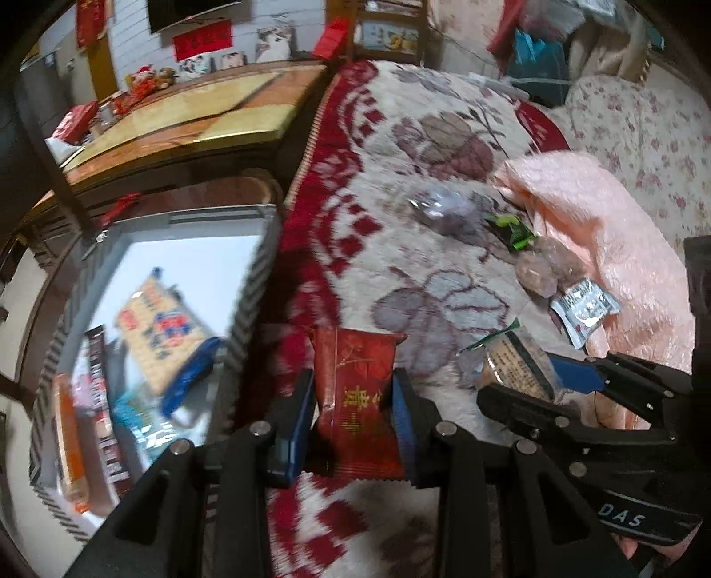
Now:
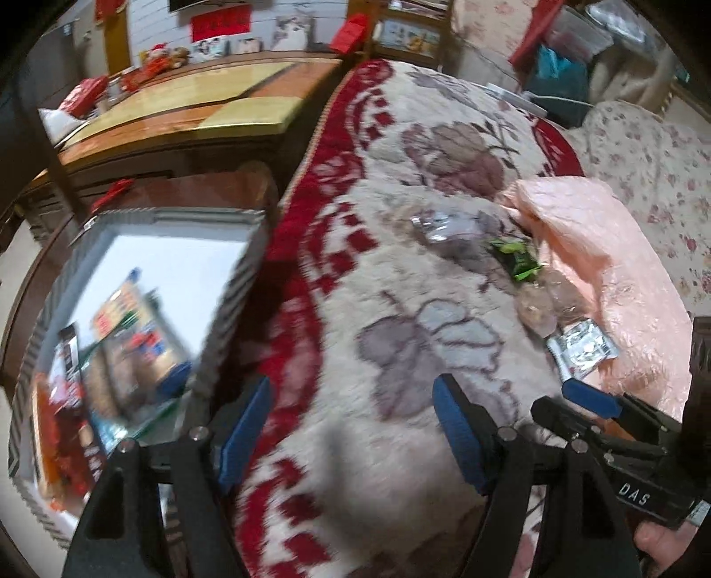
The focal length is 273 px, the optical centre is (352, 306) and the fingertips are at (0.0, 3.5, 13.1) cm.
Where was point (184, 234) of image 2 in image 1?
[199, 234]
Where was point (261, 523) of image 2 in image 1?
[294, 497]
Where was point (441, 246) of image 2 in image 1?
[439, 224]
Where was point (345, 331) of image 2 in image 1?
[360, 305]
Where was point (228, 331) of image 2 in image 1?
[252, 312]
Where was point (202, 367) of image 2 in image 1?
[232, 343]
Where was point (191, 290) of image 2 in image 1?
[212, 279]
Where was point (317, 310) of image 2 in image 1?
[332, 288]
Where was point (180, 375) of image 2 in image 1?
[209, 350]
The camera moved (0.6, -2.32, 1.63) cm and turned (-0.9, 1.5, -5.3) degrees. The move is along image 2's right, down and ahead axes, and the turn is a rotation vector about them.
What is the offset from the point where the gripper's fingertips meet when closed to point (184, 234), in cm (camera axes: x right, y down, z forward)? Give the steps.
Match in image 1: (199, 234)
Lens distortion: too large to triangulate
Depth ≈ 22.2 cm
Right of the camera ≈ -16.2 cm
Down from the camera ≈ -7.0 cm
Offset = (right, down, depth) - fingertips = (-16.2, -7.0, 22.2) - (0.0, 3.5, 13.1) = (-16.2, -10.5, 9.1) cm
If I closed now, would that point be between the fingertips? no
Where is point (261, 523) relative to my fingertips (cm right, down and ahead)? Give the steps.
Match in image 1: (294, 497)
Lens distortion: too large to triangulate
Depth ≈ 13.4 cm
Right of the camera ≈ -6.1 cm
Down from the camera ≈ 14.6 cm
Offset = (right, down, depth) - fingertips = (-6.1, 14.6, 13.4) - (0.0, 3.5, 13.1) = (-6.1, 11.1, 0.3) cm
If I closed now, would that point be between the fingertips? no
